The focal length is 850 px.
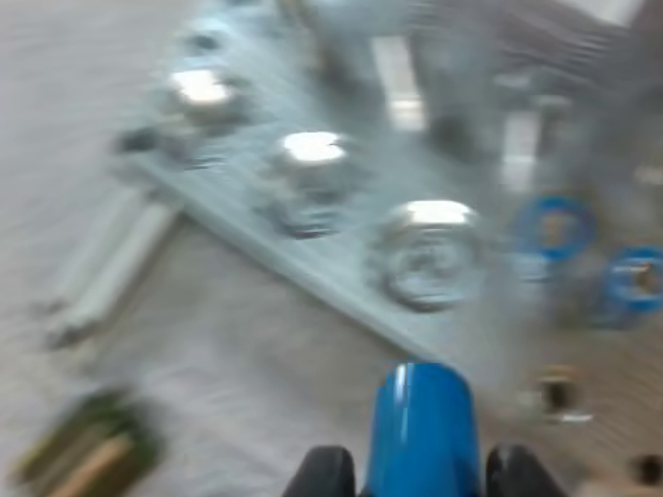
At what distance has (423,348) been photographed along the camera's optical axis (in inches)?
11.24

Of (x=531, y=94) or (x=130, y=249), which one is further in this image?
(x=130, y=249)

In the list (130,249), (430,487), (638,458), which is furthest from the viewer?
(130,249)

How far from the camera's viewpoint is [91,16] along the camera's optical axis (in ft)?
1.297

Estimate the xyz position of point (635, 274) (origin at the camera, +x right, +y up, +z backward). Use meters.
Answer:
(0.101, -0.009, -0.278)

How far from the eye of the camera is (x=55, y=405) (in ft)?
1.184

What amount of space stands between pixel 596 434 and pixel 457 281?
67mm

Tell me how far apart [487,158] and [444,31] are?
0.165 ft

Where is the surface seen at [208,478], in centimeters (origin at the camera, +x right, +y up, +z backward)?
(-4.9, -9.2, -34.3)

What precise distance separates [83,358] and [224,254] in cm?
7.1

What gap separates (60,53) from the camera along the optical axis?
394 mm

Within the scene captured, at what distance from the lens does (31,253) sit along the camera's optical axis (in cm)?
37.6

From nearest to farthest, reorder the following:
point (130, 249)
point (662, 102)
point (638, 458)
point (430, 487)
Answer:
point (430, 487)
point (638, 458)
point (662, 102)
point (130, 249)

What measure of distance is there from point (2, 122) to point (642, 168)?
10.84 inches

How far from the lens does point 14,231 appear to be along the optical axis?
0.380 m

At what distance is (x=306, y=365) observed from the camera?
345mm

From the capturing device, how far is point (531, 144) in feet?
0.964

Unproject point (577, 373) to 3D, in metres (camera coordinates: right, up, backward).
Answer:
(0.080, -0.041, -0.274)

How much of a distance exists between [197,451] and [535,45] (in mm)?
204

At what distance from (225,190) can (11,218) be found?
12.2 centimetres

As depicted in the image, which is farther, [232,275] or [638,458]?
[232,275]

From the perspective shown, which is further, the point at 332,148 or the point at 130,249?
the point at 130,249

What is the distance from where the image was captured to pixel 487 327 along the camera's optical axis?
0.282 metres
